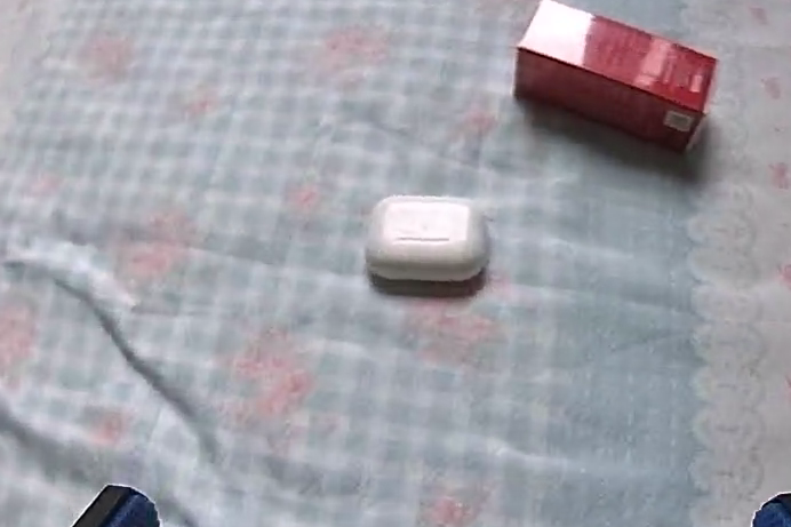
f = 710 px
How wide is the white case at (426, 240), so I know how far to open the claw? about 5.8 centimetres
How long would a straight line from the red carton at (615, 77) to the white case at (426, 240) be? about 12.9 centimetres
How much distance separates the camera from the bed at (344, 465)? about 31.3 centimetres
Where along the depth axis is the white case at (426, 240), counting from the camera? about 33.6 centimetres
